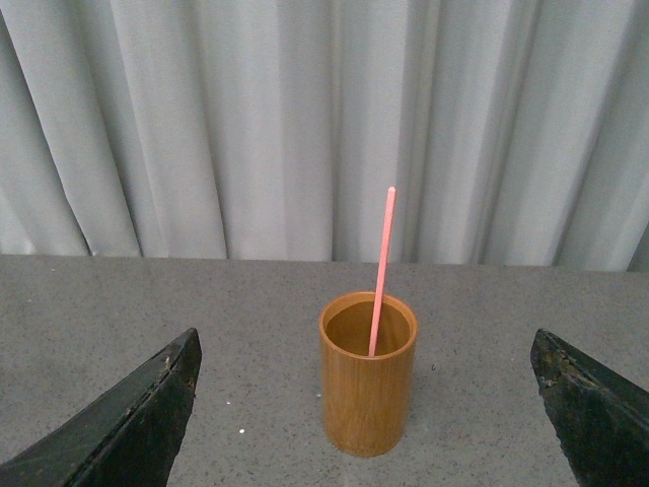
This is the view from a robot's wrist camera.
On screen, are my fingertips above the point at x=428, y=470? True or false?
True.
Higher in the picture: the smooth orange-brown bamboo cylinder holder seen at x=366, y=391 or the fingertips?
The fingertips.
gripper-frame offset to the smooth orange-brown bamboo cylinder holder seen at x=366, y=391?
2.4 cm right, 18.6 cm down and 14.3 cm forward.
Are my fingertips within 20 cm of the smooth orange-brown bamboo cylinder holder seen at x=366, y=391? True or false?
False.
